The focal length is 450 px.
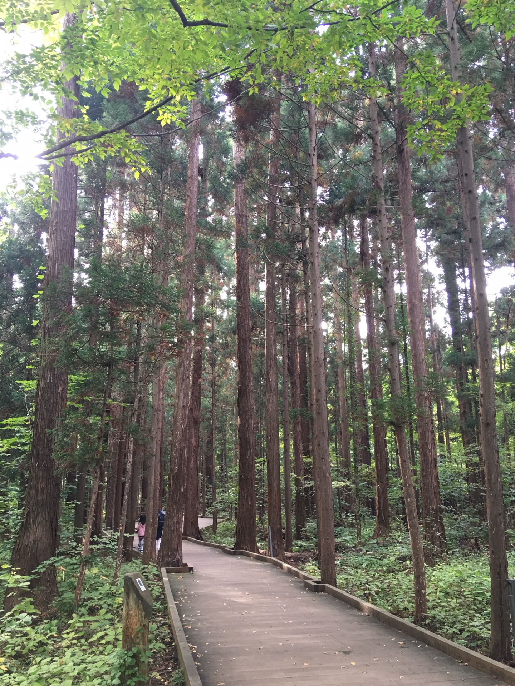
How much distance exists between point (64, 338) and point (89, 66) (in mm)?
3809

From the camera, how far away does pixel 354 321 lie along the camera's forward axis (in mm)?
21203

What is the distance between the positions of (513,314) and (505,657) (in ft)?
67.0

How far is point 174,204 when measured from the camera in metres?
15.0

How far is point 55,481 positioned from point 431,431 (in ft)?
30.9

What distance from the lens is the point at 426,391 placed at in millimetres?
7707

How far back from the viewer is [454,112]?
5.78 metres

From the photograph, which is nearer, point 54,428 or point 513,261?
point 54,428

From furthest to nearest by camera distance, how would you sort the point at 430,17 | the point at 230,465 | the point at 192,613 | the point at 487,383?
1. the point at 230,465
2. the point at 430,17
3. the point at 192,613
4. the point at 487,383

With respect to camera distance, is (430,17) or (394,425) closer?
(394,425)

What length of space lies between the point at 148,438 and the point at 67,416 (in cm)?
146

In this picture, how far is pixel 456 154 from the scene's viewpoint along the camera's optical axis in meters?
10.5

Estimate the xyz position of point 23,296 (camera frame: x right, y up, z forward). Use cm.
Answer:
(-791, 157, 1527)

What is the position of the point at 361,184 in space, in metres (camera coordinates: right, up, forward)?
(3.58, 5.50, 15.66)

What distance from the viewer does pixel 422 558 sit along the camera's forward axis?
661 cm

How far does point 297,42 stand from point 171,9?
154cm

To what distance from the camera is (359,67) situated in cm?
634

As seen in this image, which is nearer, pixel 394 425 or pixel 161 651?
pixel 161 651

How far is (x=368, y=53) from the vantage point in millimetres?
9430

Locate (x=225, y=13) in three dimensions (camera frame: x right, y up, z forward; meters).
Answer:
(-0.32, 3.32, 4.55)

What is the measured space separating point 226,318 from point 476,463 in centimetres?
1606

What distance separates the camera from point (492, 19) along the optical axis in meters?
4.96

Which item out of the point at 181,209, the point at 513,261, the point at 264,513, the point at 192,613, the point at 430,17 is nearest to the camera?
the point at 192,613
